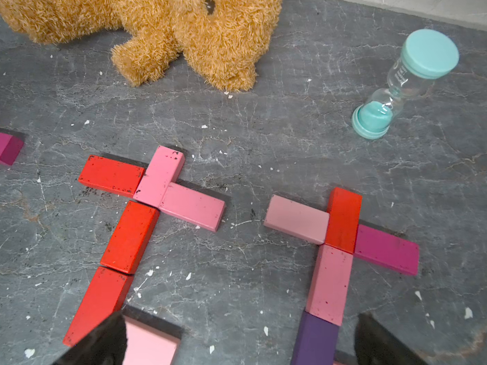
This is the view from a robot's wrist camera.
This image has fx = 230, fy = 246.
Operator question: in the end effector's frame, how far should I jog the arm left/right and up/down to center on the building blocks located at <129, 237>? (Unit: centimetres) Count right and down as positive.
-10.9, 4.5

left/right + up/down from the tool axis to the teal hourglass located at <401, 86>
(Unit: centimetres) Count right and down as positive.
14.6, -7.4

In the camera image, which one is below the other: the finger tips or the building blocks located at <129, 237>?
the finger tips

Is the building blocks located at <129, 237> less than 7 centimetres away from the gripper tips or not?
nope

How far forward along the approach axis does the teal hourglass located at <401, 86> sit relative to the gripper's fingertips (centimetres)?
17.4

